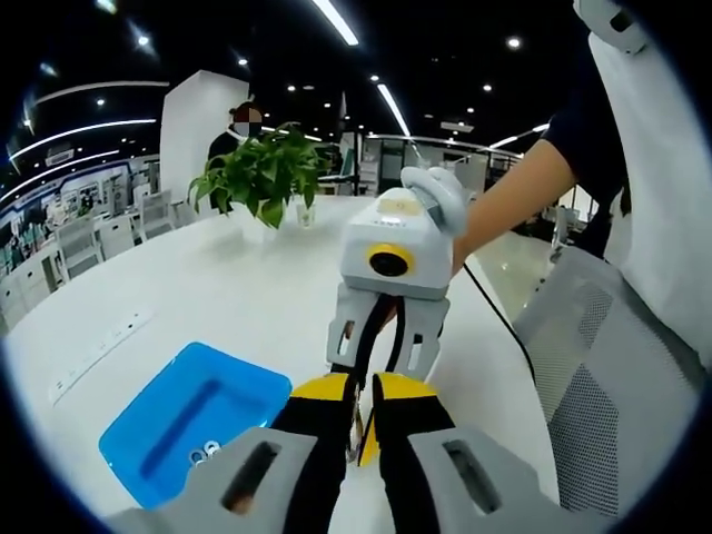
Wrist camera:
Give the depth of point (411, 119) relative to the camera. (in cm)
The camera is 453.4 centimeters from point (411, 119).
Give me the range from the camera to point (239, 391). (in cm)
The camera is 18.9 centimeters from point (239, 391).
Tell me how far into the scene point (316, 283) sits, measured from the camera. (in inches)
About 17.0 inches.
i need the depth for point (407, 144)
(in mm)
Maybe 4910 millimeters.
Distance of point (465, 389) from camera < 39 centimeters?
yes
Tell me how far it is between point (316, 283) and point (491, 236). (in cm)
My estimate is 31.3 centimeters.
